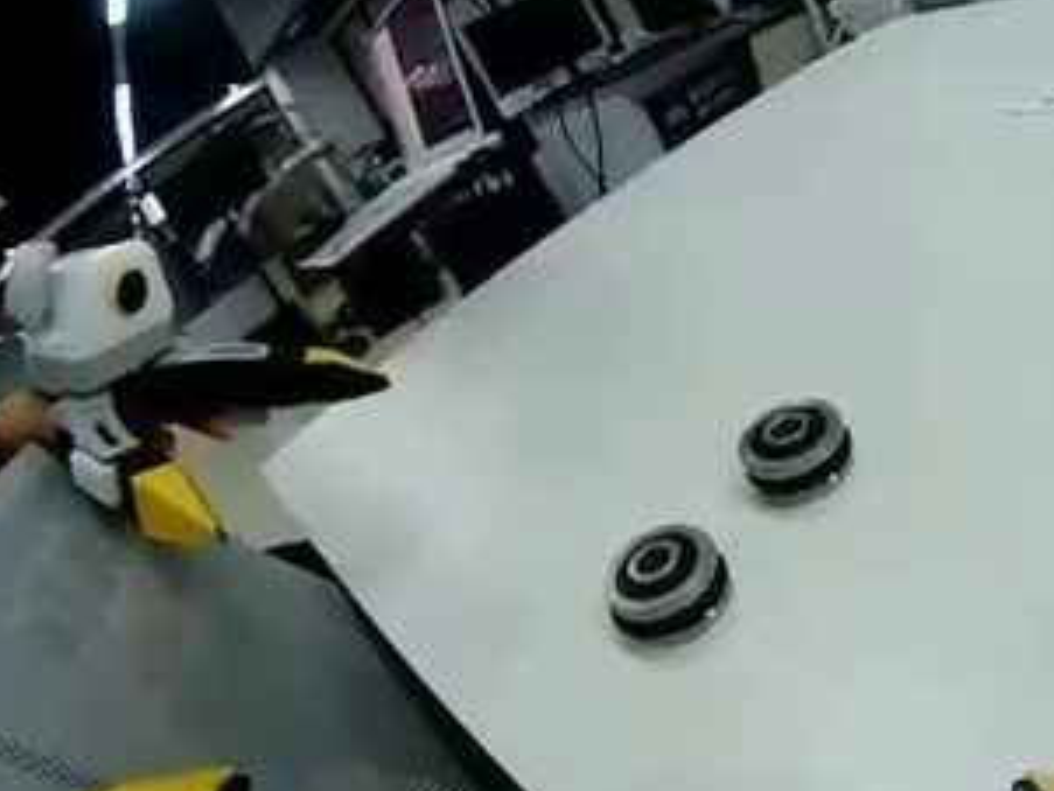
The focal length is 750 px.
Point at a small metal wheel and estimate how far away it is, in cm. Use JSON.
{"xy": [670, 575], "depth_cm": 24.5}
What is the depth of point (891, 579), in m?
0.220
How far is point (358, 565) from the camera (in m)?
0.399
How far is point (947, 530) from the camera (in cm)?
22.3
